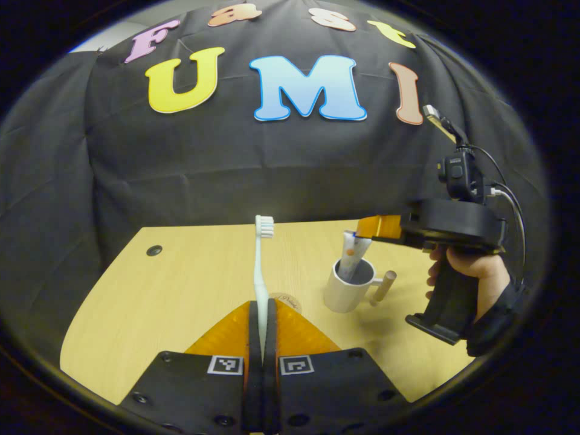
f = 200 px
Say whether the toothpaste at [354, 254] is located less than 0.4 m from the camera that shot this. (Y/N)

Y

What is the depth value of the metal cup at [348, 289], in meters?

roughly 0.286 m

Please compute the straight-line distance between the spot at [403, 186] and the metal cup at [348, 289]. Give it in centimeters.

roughly 68.1 cm

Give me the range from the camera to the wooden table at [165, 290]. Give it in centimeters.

roughly 33.5 cm

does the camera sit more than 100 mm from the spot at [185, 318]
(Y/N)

Y

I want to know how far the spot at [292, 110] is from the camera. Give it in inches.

roughly 24.1 in

